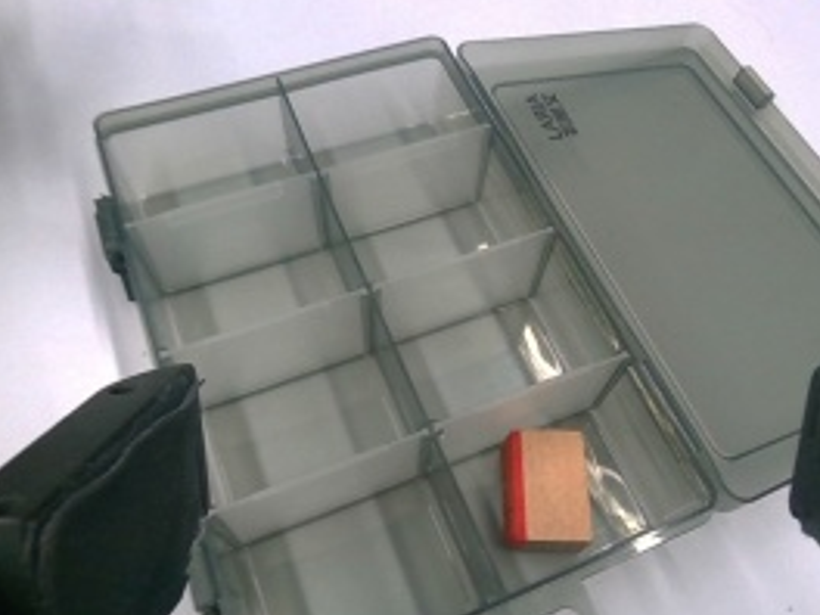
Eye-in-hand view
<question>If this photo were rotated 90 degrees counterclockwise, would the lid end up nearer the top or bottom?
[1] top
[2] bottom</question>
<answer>[1] top</answer>
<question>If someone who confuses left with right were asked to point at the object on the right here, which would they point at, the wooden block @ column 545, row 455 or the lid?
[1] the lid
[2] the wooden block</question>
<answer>[2] the wooden block</answer>
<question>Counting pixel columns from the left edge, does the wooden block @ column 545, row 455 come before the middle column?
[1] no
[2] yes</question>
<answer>[1] no</answer>
